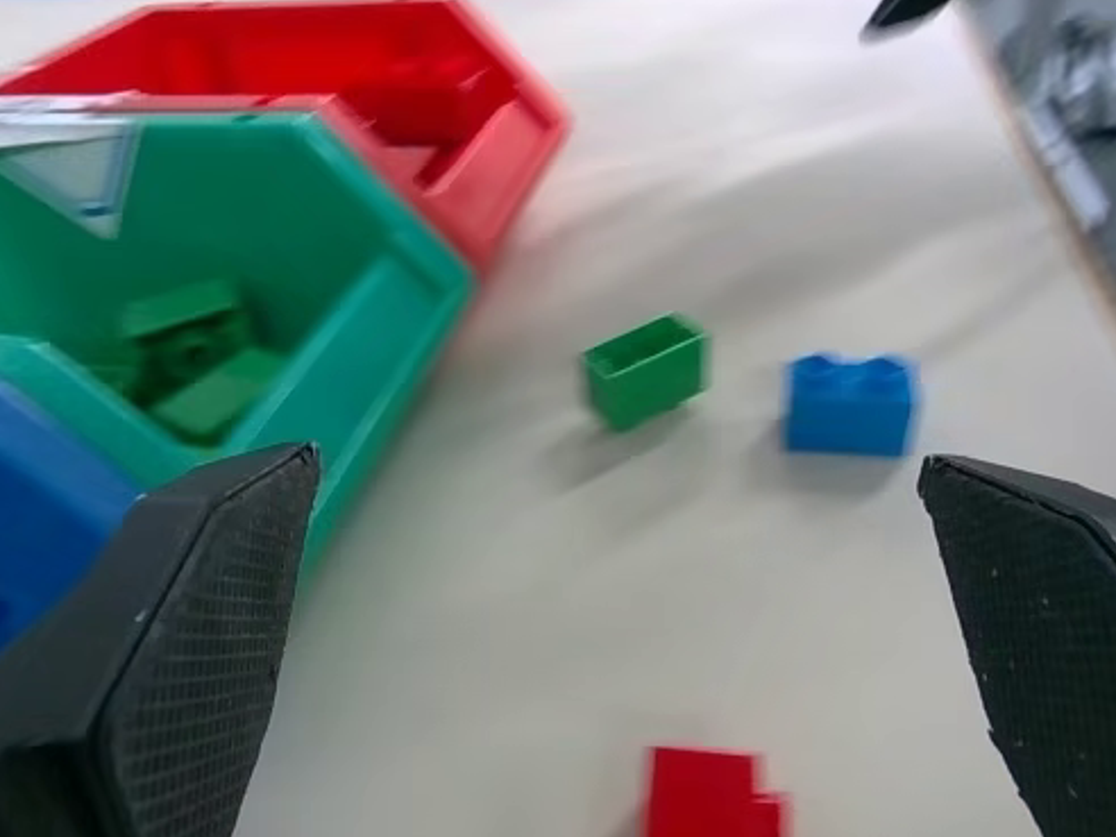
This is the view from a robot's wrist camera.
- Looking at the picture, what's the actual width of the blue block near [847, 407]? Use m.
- 0.03 metres
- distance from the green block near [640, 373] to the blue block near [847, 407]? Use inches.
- 2 inches
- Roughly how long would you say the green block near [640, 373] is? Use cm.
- 4 centimetres
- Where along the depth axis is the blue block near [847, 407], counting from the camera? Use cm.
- 23 centimetres
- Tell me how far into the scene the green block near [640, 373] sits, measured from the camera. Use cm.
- 25 centimetres
